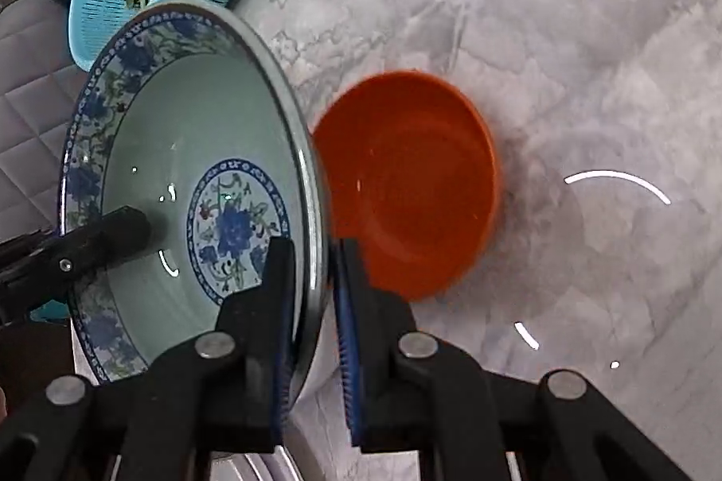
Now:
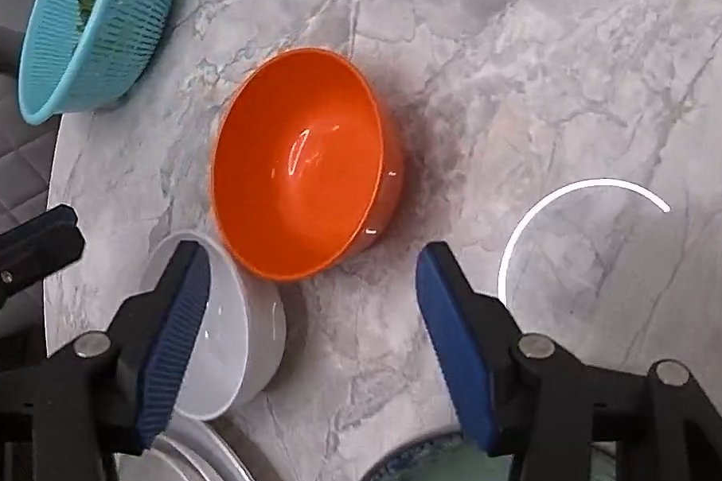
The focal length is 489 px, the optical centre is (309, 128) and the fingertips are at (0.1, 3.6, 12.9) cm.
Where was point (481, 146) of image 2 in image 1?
[571, 199]
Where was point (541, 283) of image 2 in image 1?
[598, 335]
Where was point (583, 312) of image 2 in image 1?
[629, 367]
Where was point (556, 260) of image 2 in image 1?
[616, 318]
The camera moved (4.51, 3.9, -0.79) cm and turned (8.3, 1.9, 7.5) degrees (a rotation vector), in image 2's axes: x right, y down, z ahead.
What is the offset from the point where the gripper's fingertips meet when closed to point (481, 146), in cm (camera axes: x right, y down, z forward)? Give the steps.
In image 1: (571, 199)
Lens distortion: noticeable, but triangulation still works here
With the camera's turn undone = (571, 199) rotated by (-8.3, -1.9, -7.5) degrees = (569, 237)
Disparity in y = 237 − 146 = 91 px
Pixels from centre = 237 − 128 = 109 px
Depth = (focal length × move down − pixels from centre × move ahead) / disparity = (489 × 3.9 − 109 × (-0.79)) / 91 = (1907.1 − (-86.11)) / 91 = 1993.21 / 91 = 21.9 cm
Right of the camera ≈ 8.1 cm
Down from the camera ≈ 0.8 cm
Offset = (right, down, depth) − fingertips = (8.1, 0.8, 21.9) − (0.1, 3.6, 12.9) = (8.0, -2.8, 9.0) cm
Would the fingertips close on that exact spot? no
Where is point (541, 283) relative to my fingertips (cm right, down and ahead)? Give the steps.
In image 1: (598, 335)
Lens distortion: too large to triangulate
Estimated depth ≈ 18.0 cm
Right of the camera ≈ 9.7 cm
Down from the camera ≈ 6.5 cm
Offset = (right, down, depth) − fingertips = (9.7, 6.5, 18.0) − (0.1, 3.6, 12.9) = (9.6, 2.9, 5.1) cm
Would the fingertips close on that exact spot? no
